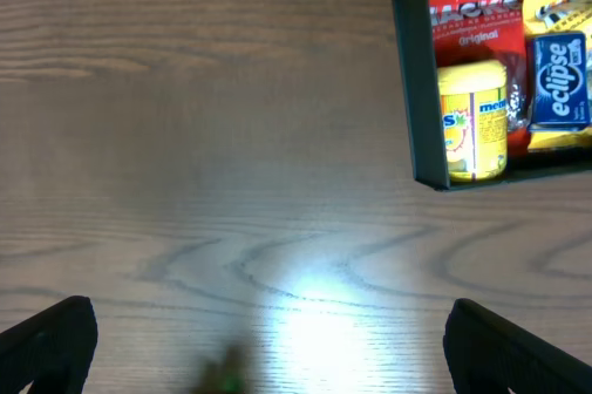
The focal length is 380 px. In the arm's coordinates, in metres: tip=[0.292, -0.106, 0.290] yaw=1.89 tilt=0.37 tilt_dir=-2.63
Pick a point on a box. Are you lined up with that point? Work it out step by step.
Box: at (538, 165)
Spot straight below the gripper: (286, 187)
Error right in the image: about 0.216 m
Error up in the image: about 0.028 m
Image right, in the arm's axes = (cos(yaw), sin(yaw)) = (cos(1.89), sin(1.89)) = (-0.314, 0.949)
Image up, in the arm's axes = (-sin(yaw), cos(yaw)) = (-0.949, -0.314)
Move = error right * image right + error up * image up = 0.216 * (-0.314, 0.949) + 0.028 * (-0.949, -0.314) = (-0.094, 0.196) m
Goal = tip + move = (0.292, -0.106) + (-0.094, 0.196) = (0.198, 0.090) m
Length of the move = sqrt((-0.094)^2 + 0.196^2) = 0.217 m
Lined up (within 0.02 m)? 0.217 >= 0.02, so no
